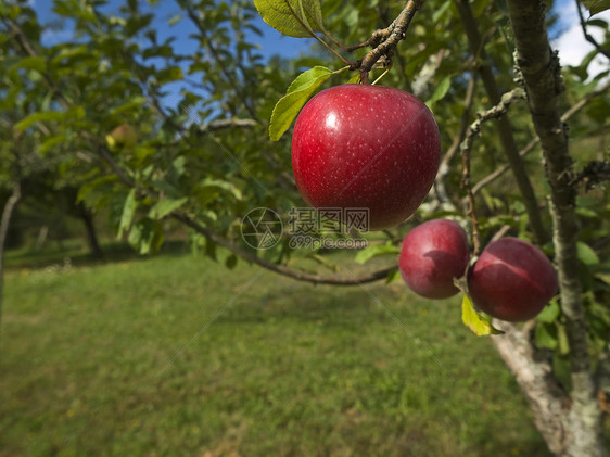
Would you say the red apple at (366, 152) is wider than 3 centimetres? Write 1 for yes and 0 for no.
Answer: 1
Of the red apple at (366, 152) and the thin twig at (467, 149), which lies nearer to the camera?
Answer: the red apple
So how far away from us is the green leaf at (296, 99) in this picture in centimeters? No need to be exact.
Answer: 28 centimetres
